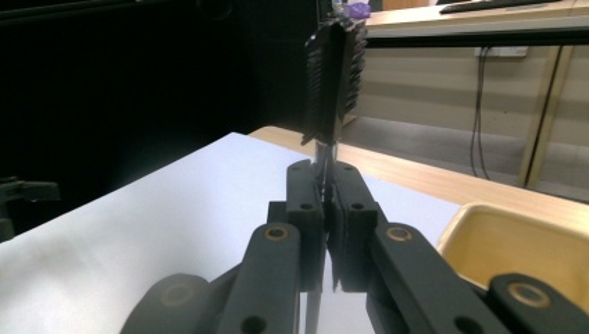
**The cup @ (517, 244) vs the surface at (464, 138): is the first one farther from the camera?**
No

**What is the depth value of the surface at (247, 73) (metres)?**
Around 1.60 m

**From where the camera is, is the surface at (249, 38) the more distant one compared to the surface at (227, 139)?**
Yes

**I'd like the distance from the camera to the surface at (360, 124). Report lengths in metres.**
Around 2.02 m

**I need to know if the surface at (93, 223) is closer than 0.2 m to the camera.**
No

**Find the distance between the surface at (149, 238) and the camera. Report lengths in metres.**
Around 0.42 m

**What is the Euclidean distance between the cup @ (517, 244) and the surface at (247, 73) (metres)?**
Around 1.55 m

